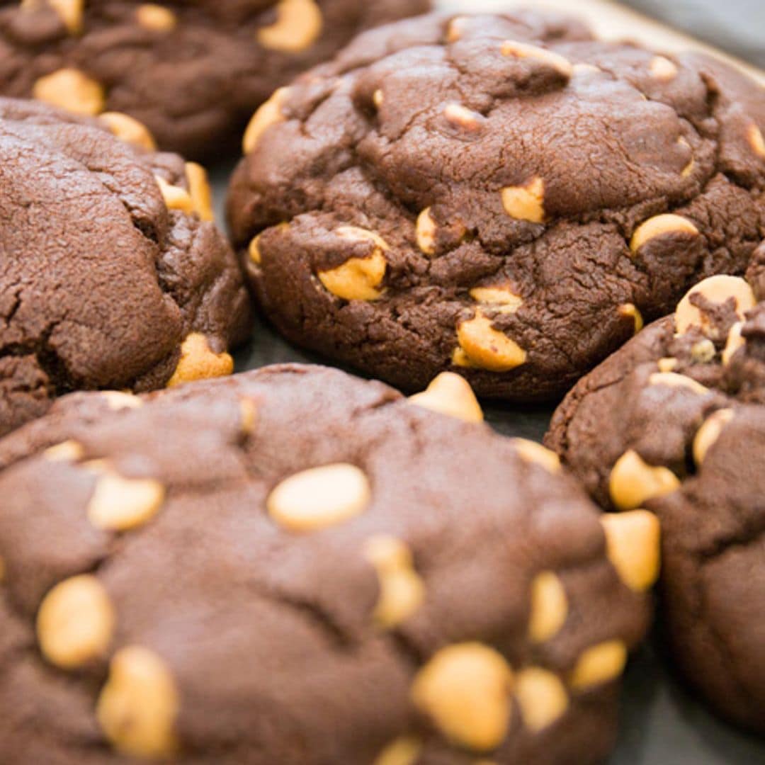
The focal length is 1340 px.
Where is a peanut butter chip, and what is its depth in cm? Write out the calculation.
Position in the image: (139, 705)
Edges: (132, 647), (146, 758)
Size in the image = sqrt((146 - 132)^2 + (758 - 647)^2) = 112 px
Actual size: about 1.1 cm
Distance = focal length * actual size / size in the image = 1340 * 1.1 / 112 = 13.2 cm
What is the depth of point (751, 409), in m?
0.143
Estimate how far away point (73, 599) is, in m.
0.130
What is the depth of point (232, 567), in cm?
13.1
